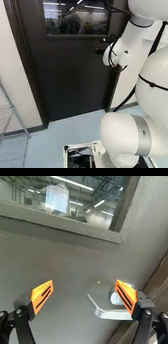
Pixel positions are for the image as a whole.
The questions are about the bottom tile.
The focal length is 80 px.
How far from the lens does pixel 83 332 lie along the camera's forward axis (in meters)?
0.308

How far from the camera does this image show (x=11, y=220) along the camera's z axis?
14.9cm

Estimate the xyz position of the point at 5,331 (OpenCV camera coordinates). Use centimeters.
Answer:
(-9.4, 8.5, 8.9)

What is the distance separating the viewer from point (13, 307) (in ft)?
0.711

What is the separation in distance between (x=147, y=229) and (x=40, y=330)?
434 millimetres

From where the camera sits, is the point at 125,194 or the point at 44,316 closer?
the point at 125,194

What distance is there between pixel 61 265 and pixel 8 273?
0.120 meters

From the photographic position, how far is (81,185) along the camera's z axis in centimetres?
15.3

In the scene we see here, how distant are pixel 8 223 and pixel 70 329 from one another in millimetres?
357

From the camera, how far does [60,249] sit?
18.1 centimetres

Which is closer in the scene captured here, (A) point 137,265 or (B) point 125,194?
(B) point 125,194

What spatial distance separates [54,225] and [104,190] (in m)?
0.114

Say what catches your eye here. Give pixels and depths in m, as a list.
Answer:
- lever (107, 313): 0.180 m

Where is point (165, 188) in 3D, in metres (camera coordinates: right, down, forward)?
(0.164, -0.143, 0.167)

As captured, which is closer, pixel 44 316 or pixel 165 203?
pixel 165 203

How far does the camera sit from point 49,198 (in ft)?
0.499

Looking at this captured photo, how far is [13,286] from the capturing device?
0.195 meters

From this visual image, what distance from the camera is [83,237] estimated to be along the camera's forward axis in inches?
7.06
